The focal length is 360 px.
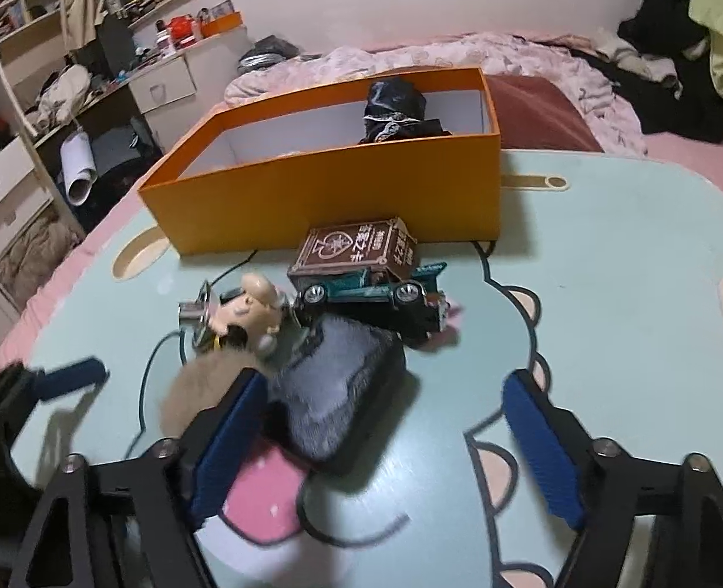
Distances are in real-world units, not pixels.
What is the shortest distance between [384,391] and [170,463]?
0.080 meters

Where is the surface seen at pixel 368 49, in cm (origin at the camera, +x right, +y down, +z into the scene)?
(1.5, -91.3, 113.5)

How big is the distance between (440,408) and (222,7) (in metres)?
1.696

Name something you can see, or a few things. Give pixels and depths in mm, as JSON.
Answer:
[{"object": "teal toy car", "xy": [380, 292], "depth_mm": 146}, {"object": "orange box", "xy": [326, 196], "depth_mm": 187}, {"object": "dark fuzzy pouch", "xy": [338, 388], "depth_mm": 120}, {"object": "brown card pack", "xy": [356, 247], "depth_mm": 178}, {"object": "doll-head keychain", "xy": [248, 310], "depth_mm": 152}]

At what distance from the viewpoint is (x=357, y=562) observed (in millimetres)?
101

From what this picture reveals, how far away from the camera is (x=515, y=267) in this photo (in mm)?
174

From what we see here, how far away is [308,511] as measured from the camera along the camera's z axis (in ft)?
0.384

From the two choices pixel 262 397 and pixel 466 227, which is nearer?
pixel 262 397

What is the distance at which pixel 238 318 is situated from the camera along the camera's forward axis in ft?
0.495

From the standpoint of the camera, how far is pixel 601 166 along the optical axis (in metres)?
0.219

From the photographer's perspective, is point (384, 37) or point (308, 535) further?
point (384, 37)

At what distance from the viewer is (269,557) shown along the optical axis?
10.6cm

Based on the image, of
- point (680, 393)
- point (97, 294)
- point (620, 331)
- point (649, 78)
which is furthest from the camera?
point (649, 78)

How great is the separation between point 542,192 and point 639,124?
0.623 meters

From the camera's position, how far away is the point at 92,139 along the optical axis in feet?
4.386

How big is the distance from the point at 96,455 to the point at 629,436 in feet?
0.850

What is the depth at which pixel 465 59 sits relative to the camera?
0.433 metres

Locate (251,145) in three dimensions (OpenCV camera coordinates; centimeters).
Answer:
(-10.3, -13.5, 30.2)
